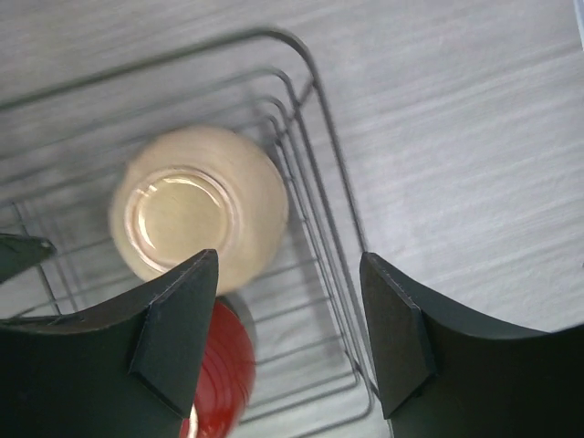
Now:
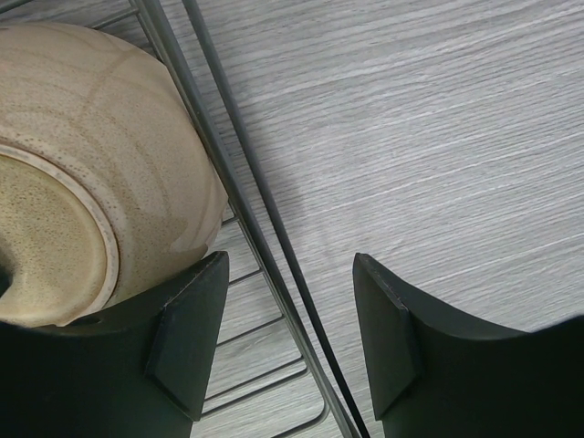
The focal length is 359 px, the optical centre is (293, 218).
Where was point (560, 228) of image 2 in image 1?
[535, 235]
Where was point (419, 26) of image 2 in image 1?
[390, 99]
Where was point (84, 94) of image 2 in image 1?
[200, 136]
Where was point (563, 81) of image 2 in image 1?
[503, 125]
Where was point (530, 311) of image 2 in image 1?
[528, 311]
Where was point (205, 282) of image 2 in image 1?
on the gripper
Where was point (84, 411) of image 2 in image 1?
on the gripper
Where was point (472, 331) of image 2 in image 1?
on the gripper
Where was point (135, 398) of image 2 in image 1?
on the gripper
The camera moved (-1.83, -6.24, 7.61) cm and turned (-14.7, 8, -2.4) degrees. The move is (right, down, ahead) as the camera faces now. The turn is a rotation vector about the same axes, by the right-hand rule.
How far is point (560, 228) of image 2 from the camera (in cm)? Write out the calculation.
Match in image 1: (535, 235)
Lens distortion: small
Corrected for the turn = (535, 235) rotated by (14.7, -8, 2.4) degrees = (472, 153)
Shift in x = 472 - 560 = -88 px
Pixels from centre = 472 - 293 = 179 px
Depth = (focal length * move right - pixels from centre * move ahead) / shift = (359 * (-1.83) - 179 * 7.61) / (-88) = (-656.97 - 1362.19) / (-88) = -2019.16 / (-88) = 22.9 cm
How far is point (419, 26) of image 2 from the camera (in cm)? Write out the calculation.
Match in image 1: (390, 99)
Lens distortion: small
Corrected for the turn = (390, 99) rotated by (14.7, -8, 2.4) degrees = (354, -6)
Shift in x = 354 - 419 = -65 px
Pixels from centre = 354 - 293 = 61 px
Depth = (focal length * move right - pixels from centre * move ahead) / shift = (359 * (-1.83) - 61 * 7.61) / (-65) = (-656.97 - 464.21) / (-65) = -1121.18 / (-65) = 17.2 cm
